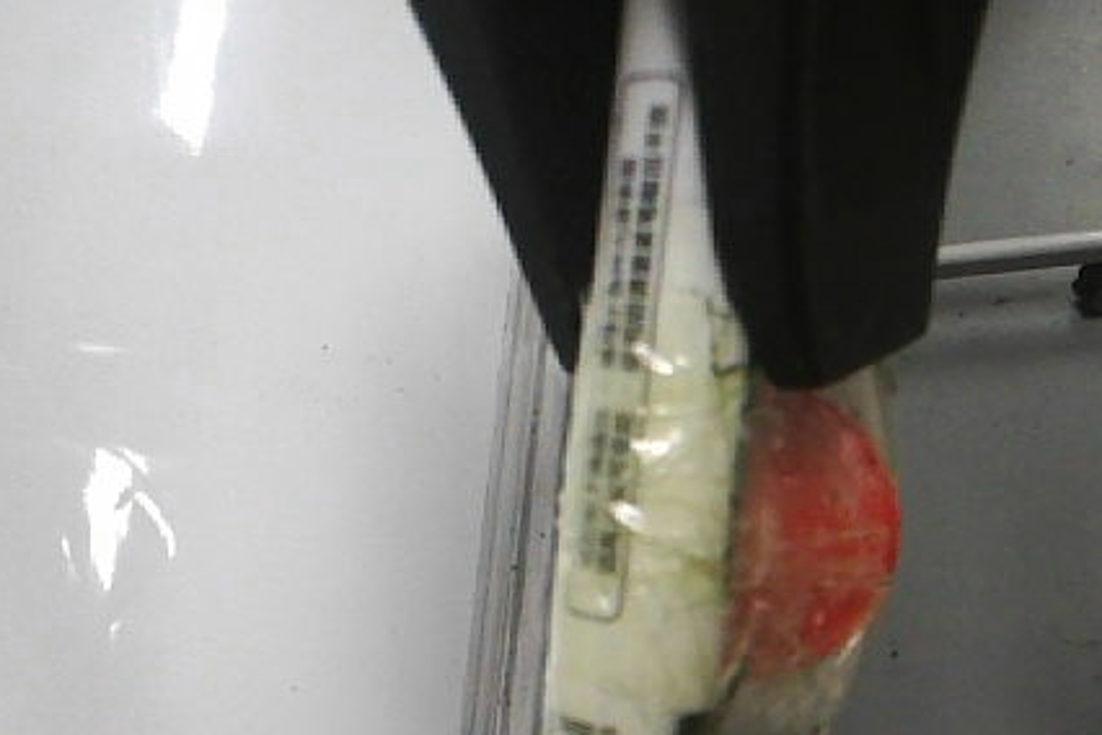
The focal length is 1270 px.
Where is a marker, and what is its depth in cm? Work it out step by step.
Pixel: (640, 591)
Edges: (558, 547), (726, 561)
Apparent size = sqrt((726 - 558)^2 + (561 - 547)^2) = 169 px
Physical size ≈ 1.4 cm
Depth = focal length * physical size / apparent size = 1270 * 1.4 / 169 = 10.5 cm
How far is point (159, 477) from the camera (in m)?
0.276
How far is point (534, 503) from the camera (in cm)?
32.2
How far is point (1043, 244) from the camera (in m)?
1.175
